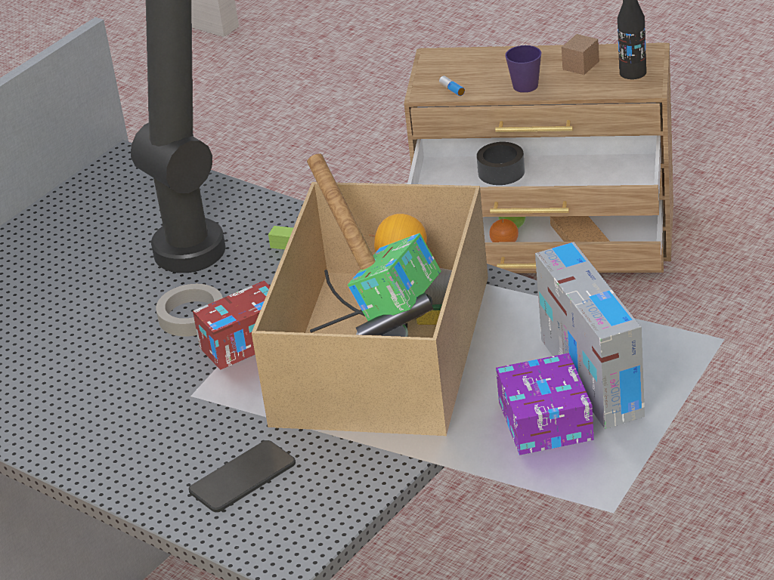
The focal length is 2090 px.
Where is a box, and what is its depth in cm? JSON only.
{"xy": [230, 325], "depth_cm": 308.1}
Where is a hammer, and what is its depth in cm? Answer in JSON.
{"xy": [360, 249], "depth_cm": 298.1}
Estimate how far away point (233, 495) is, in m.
2.869
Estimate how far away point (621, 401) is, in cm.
289.6
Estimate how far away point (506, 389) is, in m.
2.905
